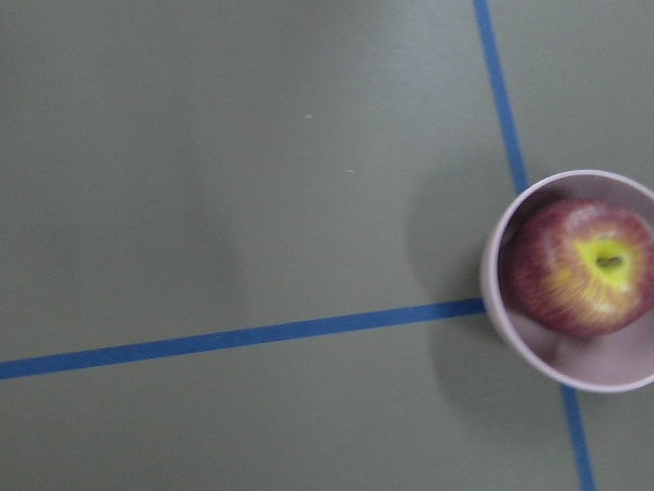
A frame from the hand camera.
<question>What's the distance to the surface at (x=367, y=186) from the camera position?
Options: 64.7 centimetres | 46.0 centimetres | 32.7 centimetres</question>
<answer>32.7 centimetres</answer>
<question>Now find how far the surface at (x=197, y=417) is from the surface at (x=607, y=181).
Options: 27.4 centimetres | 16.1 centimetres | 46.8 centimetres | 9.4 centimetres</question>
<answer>27.4 centimetres</answer>
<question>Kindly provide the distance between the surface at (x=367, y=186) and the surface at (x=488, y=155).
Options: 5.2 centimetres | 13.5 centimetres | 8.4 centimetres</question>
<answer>8.4 centimetres</answer>
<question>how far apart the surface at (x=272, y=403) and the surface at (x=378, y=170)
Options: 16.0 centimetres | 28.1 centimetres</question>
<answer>16.0 centimetres</answer>
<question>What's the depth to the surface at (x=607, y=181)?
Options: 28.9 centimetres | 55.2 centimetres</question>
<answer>28.9 centimetres</answer>
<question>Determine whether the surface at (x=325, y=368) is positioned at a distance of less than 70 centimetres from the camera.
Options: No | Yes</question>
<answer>Yes</answer>
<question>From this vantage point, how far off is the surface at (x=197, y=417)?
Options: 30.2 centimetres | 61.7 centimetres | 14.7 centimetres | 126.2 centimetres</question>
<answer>30.2 centimetres</answer>
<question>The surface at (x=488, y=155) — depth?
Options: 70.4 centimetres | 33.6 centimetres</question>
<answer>33.6 centimetres</answer>
